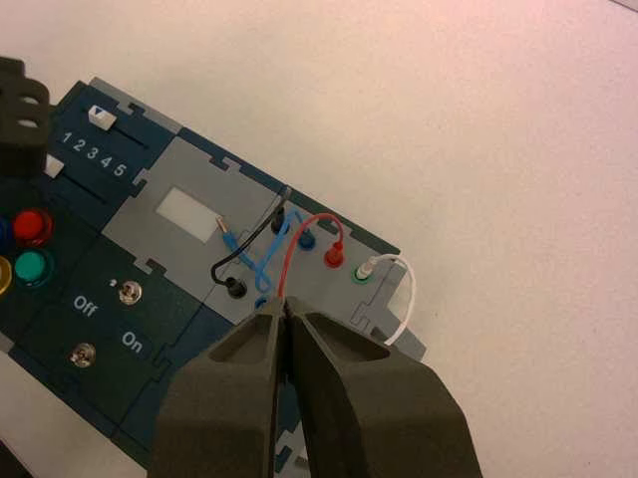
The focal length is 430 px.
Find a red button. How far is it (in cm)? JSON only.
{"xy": [32, 221], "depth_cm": 32.3}
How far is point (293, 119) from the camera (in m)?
0.441
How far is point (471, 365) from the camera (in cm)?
35.8
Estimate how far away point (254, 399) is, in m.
0.073
